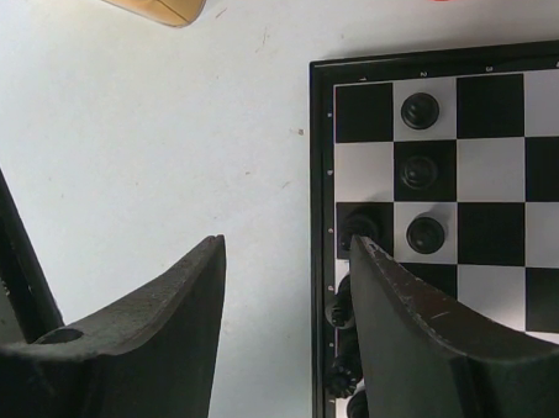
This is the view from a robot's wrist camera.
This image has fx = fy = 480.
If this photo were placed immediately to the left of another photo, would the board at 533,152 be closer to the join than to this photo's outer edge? yes
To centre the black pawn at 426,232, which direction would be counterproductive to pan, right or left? left
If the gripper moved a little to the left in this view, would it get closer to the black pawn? no
